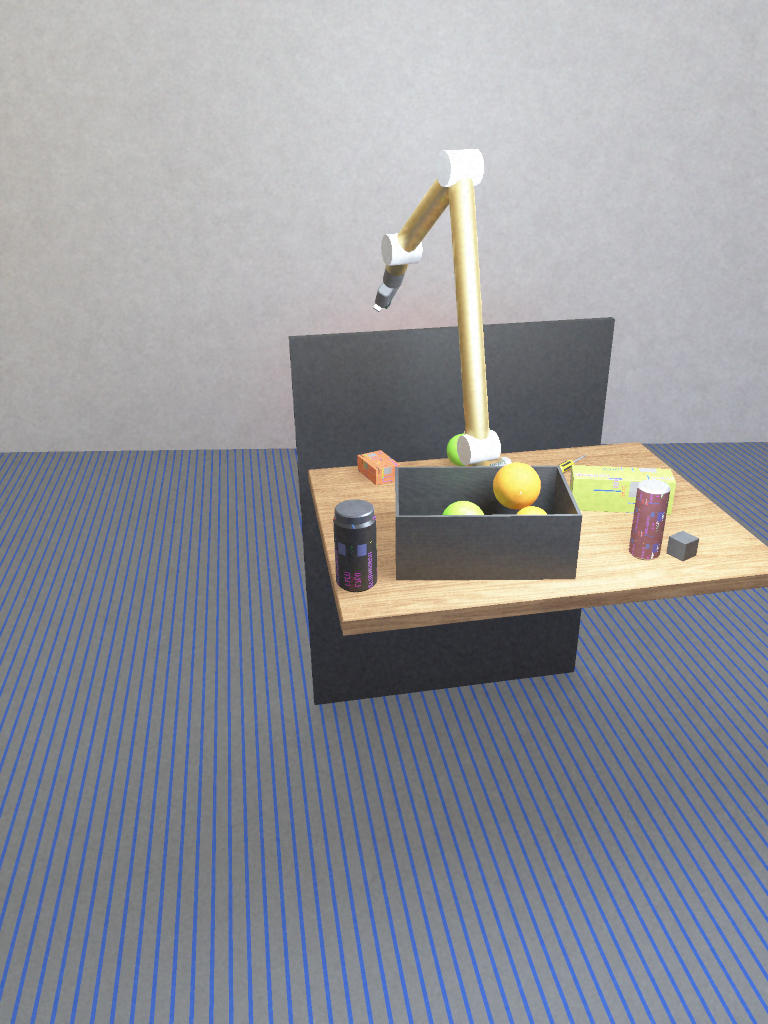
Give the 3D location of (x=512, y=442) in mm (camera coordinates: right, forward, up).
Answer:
(330, 2067, 179)

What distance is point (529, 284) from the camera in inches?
146.15

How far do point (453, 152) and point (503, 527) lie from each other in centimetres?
64.7

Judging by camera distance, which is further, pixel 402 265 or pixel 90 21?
pixel 90 21

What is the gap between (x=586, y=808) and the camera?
1.981 m

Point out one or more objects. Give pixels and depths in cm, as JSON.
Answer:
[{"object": "block", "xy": [682, 545], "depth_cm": 137.9}]

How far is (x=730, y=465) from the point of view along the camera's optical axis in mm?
3812

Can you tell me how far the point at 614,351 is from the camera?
3855 millimetres

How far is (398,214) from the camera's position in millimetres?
3574

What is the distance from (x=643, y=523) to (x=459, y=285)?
1.732 feet

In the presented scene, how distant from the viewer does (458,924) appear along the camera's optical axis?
170.7 cm

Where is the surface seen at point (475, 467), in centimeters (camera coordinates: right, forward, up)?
(16.7, 146.4, 8.1)

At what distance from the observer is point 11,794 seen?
2049mm

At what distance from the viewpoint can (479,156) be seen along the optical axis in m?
1.382

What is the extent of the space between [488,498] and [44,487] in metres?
2.830

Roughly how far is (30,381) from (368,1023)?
10.988 ft

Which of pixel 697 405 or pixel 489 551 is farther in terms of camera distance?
pixel 697 405
